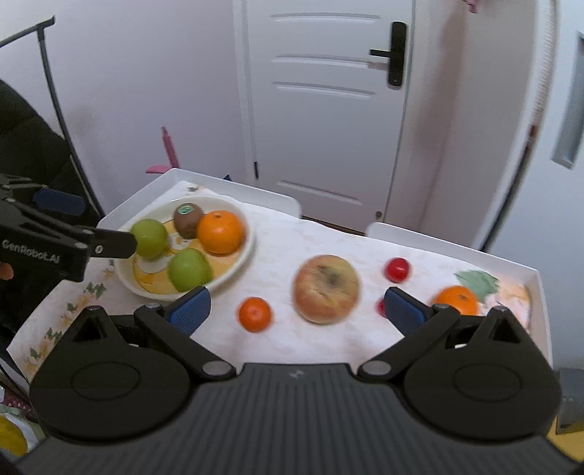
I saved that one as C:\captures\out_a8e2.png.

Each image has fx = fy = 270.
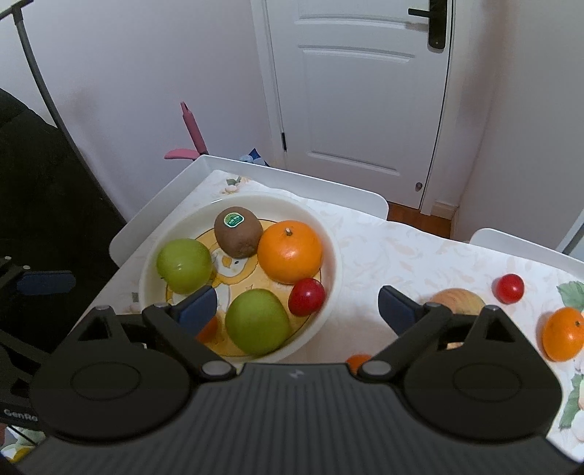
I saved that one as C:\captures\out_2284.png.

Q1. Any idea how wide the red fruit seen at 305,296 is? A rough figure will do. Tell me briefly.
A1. I'd put it at 3 centimeters.

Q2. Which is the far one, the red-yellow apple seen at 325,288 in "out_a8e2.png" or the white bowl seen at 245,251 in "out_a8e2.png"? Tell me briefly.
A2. It would be the white bowl.

